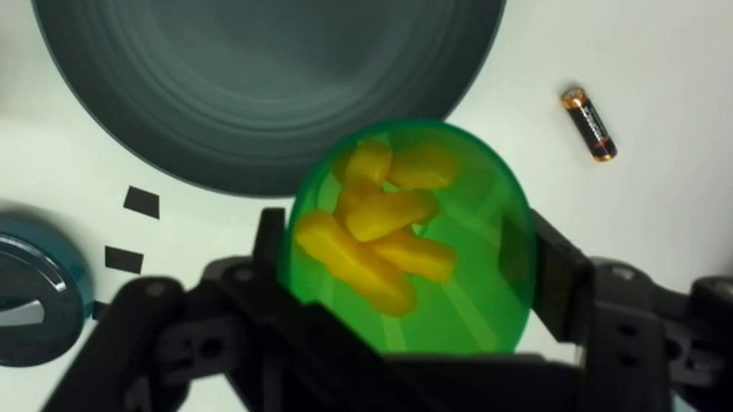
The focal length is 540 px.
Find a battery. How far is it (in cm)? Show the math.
Location: (590, 123)
Endpoints: (567, 87), (610, 160)
Size in pixels = √((610 - 567)² + (160 - 87)²) = 85 px
Physical size ≈ 5.3 cm
Depth = focal length × physical size / size in pixels = 540 × 5.3 / 85 = 33.7 cm
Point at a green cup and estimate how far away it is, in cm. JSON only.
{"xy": [473, 236], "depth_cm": 16.0}
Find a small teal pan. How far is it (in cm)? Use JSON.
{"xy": [2, 288], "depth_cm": 35.8}
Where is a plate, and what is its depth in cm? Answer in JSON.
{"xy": [275, 2], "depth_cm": 30.8}
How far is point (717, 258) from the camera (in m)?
0.367
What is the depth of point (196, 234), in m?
0.376
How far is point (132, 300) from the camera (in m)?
0.109
